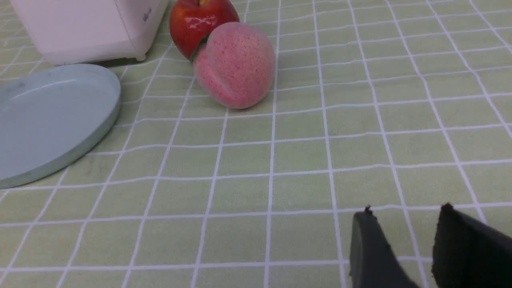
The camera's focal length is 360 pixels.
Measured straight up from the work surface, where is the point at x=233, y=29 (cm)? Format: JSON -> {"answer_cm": 7.4}
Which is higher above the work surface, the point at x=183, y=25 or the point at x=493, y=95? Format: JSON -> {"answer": "point at x=183, y=25"}
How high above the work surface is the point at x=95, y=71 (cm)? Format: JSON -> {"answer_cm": 1.6}
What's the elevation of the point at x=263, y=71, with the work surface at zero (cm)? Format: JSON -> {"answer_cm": 4.1}
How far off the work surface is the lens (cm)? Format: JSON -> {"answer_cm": 22.1}
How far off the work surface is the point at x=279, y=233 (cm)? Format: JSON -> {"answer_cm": 0.0}
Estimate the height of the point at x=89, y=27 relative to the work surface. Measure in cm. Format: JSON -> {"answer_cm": 6.4}
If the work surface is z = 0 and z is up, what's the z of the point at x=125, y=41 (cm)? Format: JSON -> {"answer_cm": 4.2}
